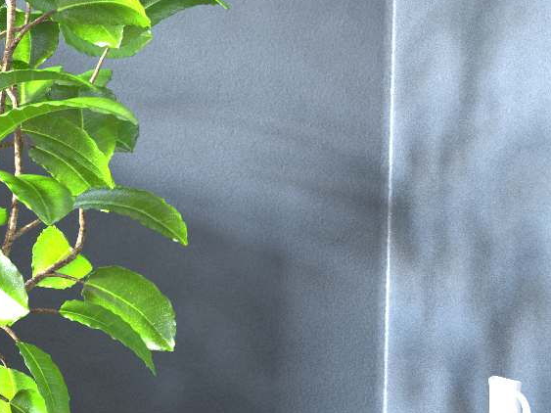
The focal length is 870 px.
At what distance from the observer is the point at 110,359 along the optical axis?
2095mm

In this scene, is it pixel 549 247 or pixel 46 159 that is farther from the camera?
pixel 549 247

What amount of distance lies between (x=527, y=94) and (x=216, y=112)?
820 mm

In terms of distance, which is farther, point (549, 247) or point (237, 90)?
point (237, 90)

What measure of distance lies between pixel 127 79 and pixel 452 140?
827 mm

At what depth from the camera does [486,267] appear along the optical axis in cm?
188

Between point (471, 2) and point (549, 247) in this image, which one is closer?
point (549, 247)

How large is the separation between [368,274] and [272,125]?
471 millimetres

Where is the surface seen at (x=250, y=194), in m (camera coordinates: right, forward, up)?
(-0.07, 2.26, 0.03)

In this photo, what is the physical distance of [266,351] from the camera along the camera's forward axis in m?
2.22

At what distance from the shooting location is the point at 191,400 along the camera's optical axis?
84.3 inches

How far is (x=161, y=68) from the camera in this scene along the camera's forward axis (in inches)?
88.0

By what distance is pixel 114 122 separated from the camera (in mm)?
1609

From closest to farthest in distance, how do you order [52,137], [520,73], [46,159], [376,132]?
[52,137] → [46,159] → [520,73] → [376,132]

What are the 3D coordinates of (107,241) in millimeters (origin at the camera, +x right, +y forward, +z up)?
(-415, 2132, -85)

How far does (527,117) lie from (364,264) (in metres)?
0.70

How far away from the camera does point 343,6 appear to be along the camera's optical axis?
7.94 feet

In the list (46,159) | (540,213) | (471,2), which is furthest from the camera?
(471,2)

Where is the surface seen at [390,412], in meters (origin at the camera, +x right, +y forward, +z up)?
(0.29, 2.26, -0.53)

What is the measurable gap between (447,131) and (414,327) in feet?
1.61

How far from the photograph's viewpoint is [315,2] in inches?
94.4

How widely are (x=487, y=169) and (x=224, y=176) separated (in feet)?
2.24

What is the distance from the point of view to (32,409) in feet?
4.20
